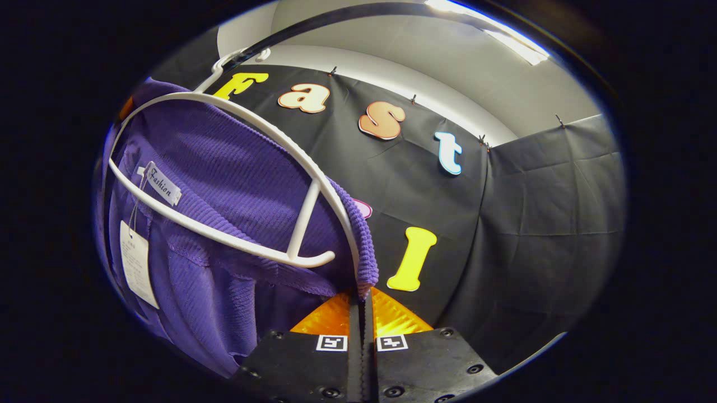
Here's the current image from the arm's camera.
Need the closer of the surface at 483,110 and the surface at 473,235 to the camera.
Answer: the surface at 473,235
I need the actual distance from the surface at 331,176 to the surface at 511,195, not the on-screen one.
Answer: 91.4 cm
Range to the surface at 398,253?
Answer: 66.2 cm
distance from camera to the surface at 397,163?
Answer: 71.8 cm
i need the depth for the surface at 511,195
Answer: 69.9 cm
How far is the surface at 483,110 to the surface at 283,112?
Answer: 229.3 cm
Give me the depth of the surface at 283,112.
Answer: 61.1 cm
